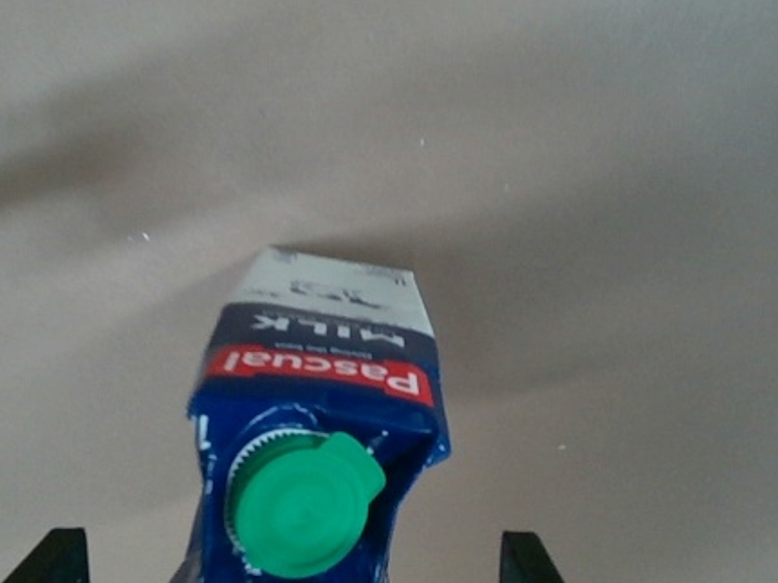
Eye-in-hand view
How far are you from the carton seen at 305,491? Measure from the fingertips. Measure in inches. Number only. 1.0
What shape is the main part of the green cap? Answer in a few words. Round, with a small tab
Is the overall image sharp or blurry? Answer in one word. Blurry
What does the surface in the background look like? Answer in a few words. Plain, greyish-beige surface
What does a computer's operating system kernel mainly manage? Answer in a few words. Hardware resources and running processes
